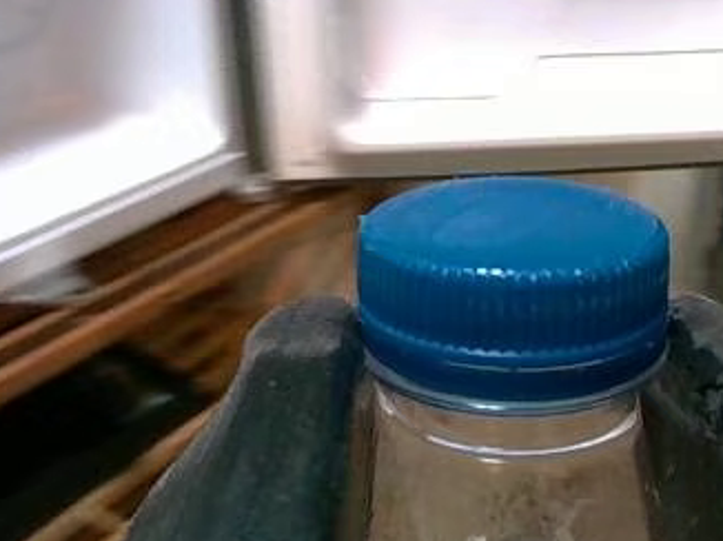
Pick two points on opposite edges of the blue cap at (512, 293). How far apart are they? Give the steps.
Actual size ≈ 2.8 cm
Endpoints: (358, 293), (668, 293)
Apparent size = 668 - 358 = 310 px
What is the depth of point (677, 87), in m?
0.58
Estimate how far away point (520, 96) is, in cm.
58.5
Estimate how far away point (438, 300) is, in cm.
7.4
